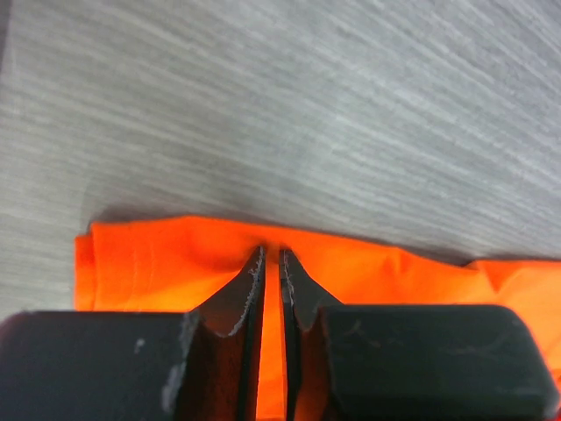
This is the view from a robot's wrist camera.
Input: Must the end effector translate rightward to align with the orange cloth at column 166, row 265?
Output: No
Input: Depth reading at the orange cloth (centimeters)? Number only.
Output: 13.7
